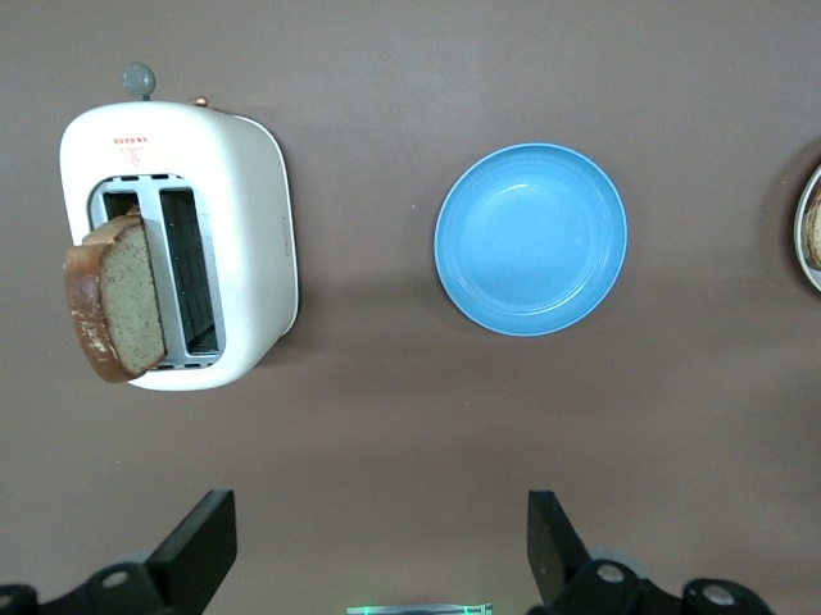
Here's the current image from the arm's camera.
Is a rightward sweep from the image centre the one that risks meeting the toaster?
Answer:
no
After a top-bottom mirror of this image, would the toaster sit in the right or left half?
Answer:
left
